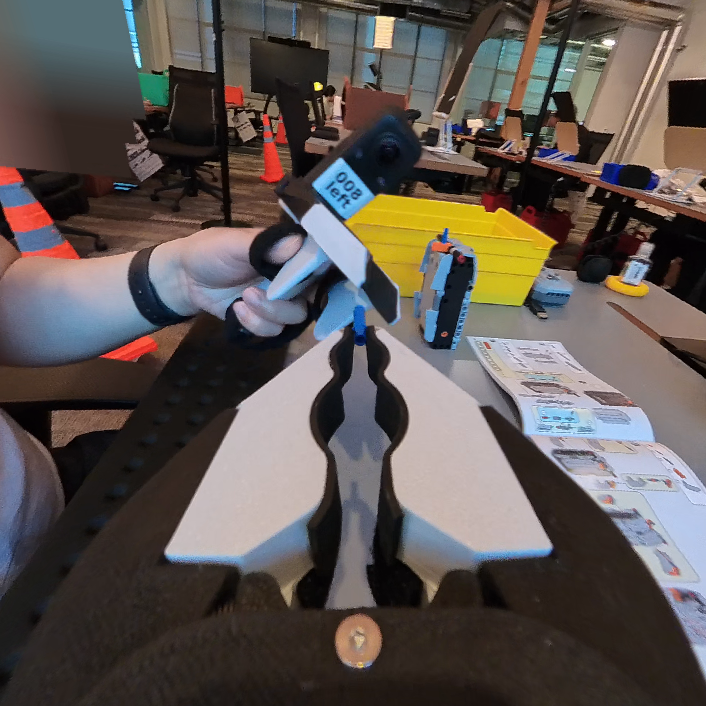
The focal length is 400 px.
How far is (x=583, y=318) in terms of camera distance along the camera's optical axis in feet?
1.921

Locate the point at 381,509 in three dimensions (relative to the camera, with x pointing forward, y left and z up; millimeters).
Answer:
(77, -6, -31)

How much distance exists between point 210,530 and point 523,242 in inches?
21.93

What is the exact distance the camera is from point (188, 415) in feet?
0.956

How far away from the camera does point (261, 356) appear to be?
371mm

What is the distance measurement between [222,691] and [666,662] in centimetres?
5.6

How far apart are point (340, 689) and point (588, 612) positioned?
0.037 metres

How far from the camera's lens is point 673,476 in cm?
30.1

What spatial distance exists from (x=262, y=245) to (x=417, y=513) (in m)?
0.215

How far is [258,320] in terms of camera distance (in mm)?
282

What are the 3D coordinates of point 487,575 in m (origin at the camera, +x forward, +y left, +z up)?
(0.060, -0.021, -0.035)

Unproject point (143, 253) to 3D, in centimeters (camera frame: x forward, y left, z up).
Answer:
(33.2, 17.0, 8.0)

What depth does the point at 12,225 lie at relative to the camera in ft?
4.012

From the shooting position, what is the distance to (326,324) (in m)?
0.248

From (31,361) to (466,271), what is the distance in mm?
428

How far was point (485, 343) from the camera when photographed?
479mm

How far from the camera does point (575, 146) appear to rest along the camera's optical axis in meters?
3.187
